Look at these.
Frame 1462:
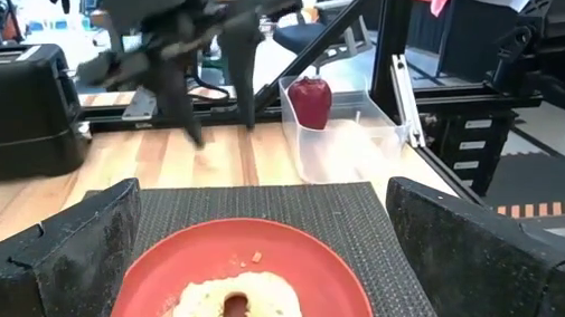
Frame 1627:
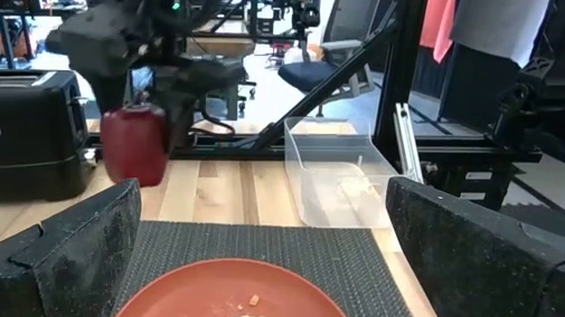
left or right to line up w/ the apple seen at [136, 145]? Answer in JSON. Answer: {"value": "left"}
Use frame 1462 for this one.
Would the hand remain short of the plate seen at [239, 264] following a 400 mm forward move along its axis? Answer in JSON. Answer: {"value": false}
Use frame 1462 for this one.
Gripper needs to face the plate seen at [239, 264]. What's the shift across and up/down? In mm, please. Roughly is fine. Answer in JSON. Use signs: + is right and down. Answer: {"right_mm": -3, "down_mm": 176}
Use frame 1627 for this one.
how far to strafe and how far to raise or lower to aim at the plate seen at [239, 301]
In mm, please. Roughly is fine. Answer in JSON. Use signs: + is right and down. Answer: {"right_mm": -3, "down_mm": 208}
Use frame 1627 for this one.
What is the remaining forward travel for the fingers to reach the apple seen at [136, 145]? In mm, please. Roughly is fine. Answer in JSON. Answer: {"value_mm": 207}
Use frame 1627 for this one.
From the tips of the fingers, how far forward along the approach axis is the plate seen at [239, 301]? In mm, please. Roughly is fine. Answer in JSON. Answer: {"value_mm": 165}
